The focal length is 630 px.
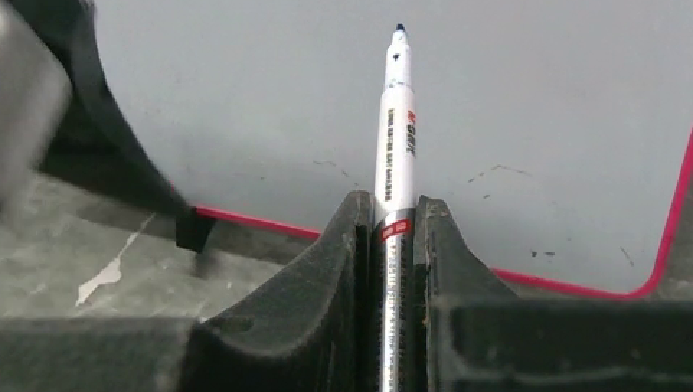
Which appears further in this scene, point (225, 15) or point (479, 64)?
point (225, 15)

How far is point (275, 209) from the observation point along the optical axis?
42.6 cm

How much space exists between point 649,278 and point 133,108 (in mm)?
346

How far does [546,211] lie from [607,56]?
0.099m

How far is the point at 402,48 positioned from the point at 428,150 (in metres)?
0.199

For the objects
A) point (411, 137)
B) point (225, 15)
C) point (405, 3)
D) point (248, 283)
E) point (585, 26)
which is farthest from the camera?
point (248, 283)

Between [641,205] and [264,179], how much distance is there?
0.236m

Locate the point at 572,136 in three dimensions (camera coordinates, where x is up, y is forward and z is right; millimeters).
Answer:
(34, 344, 130)

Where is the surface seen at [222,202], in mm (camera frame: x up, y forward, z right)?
(-3, 437, -81)

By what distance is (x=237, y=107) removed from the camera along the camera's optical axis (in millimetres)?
403

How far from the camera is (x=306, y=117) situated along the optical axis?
0.389 metres

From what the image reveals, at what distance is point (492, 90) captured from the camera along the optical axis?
1.139 feet

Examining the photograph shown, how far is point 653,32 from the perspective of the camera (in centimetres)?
30.8

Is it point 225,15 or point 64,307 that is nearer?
point 225,15

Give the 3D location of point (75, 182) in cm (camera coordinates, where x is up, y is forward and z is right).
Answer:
(0.7, 27.3, -11.0)

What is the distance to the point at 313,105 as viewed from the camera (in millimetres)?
384

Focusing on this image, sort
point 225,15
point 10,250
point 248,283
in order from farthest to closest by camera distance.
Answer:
1. point 10,250
2. point 248,283
3. point 225,15

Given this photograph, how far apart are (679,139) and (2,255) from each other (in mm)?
460

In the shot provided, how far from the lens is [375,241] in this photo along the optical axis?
5.31 inches

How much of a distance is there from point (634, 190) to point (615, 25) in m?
0.098

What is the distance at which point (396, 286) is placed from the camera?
12.2 cm

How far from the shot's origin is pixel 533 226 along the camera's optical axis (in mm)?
374

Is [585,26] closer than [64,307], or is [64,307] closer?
[585,26]
